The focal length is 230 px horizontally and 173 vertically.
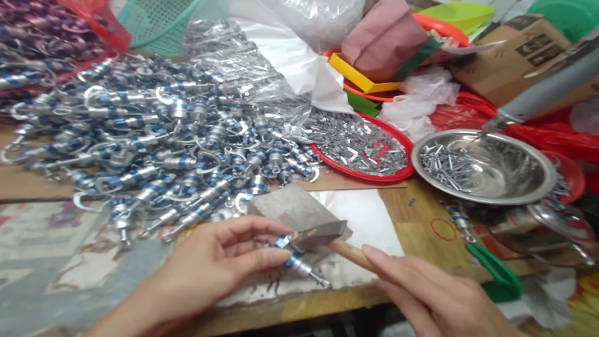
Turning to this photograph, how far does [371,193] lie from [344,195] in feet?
0.163

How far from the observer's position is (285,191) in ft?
0.944

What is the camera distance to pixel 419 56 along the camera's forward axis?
35.2 centimetres

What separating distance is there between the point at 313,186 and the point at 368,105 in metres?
0.313

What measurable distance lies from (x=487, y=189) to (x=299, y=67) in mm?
463

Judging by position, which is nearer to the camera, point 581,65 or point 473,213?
point 581,65

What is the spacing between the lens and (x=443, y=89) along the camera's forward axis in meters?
0.430

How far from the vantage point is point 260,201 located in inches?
10.76

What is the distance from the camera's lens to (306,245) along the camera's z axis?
0.239 meters

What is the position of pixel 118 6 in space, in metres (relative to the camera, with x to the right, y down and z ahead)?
(-0.408, -0.486, 0.492)

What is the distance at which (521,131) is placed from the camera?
1.391 ft

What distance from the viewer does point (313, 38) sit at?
18.01 inches

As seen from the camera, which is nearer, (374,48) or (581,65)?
(581,65)

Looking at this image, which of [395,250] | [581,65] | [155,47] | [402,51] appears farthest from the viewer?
[155,47]

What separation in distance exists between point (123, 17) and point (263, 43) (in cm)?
38.2

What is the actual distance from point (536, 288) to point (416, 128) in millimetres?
605

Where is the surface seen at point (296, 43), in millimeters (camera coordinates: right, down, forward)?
(-6, -324, 404)

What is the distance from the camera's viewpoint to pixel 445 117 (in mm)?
469

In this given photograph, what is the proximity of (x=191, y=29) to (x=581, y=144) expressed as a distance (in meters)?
0.751

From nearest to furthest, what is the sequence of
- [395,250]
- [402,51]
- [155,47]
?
1. [395,250]
2. [402,51]
3. [155,47]

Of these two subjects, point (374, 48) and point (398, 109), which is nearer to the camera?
point (374, 48)

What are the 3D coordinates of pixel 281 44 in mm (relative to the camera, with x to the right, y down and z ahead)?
(-33, -303, 385)

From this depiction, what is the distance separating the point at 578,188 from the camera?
1.344 feet
